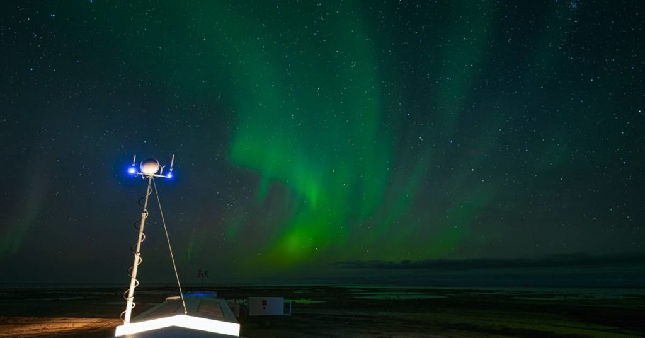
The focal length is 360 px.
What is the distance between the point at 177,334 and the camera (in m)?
7.09

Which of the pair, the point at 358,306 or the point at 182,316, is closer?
the point at 182,316

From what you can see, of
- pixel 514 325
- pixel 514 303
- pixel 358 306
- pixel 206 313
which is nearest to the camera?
pixel 206 313

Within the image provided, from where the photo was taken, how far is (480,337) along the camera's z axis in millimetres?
27875

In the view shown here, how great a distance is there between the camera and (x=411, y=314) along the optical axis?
44.0 meters

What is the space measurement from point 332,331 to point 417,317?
1614 cm

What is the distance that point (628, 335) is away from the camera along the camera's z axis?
104 ft

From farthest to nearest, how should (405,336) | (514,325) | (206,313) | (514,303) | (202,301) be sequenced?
(514,303) > (514,325) > (405,336) > (202,301) > (206,313)

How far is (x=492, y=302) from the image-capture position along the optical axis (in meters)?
72.9

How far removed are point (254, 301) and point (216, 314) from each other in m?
17.4

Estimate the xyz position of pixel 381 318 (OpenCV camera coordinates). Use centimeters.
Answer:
(645, 1632, 3941)

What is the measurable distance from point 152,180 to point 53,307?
60681mm

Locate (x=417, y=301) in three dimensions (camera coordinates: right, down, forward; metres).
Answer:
(19.63, 27.15, 74.00)

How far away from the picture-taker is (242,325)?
29.9 m

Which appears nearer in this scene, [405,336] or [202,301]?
[202,301]

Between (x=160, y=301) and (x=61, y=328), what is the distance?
3982 centimetres

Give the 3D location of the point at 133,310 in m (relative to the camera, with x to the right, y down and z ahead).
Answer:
(-24.32, 18.17, 46.22)

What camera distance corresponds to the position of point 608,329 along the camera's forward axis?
3481 cm

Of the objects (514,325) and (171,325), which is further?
(514,325)

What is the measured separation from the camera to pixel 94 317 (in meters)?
38.6

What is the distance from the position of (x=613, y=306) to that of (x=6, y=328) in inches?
3399

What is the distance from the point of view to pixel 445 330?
30.5m

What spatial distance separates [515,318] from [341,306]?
25.0 metres
